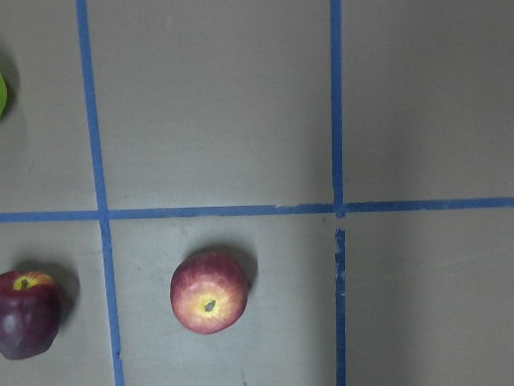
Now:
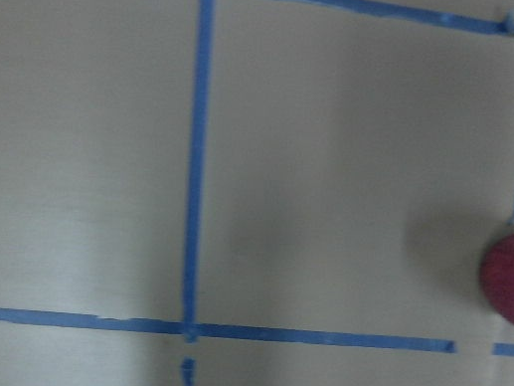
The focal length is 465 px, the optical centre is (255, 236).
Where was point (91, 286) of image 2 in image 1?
[269, 183]
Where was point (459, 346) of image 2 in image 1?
out of view
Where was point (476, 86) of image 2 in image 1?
out of view
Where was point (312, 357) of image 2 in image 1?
[433, 221]
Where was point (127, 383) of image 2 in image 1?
[300, 251]
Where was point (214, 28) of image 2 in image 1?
out of view
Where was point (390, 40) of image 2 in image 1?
out of view
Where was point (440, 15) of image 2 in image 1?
out of view
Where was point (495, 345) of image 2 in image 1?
out of view
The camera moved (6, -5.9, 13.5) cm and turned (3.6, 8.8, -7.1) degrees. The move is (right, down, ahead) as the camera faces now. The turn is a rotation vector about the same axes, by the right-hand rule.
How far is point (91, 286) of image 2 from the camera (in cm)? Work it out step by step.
Same point in image 1: (269, 183)
Lens distortion: small
With the camera's turn undone = (269, 183) rotated by (-3.6, -8.8, 7.1) degrees = (202, 210)
Shift in x = 202 − 91 = 111 px
Pixels from centre = 202 − 255 = -53 px
Depth = (focal length × move right − pixels from centre × move ahead) / shift = (465 × 6 − (-53) × 13.5) / 111 = (2790 − (-715.5)) / 111 = 3505.5 / 111 = 31.6 cm
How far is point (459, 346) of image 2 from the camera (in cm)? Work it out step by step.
Same point in image 1: out of view, so can't triangulate
Depth ≈ 36.5 cm
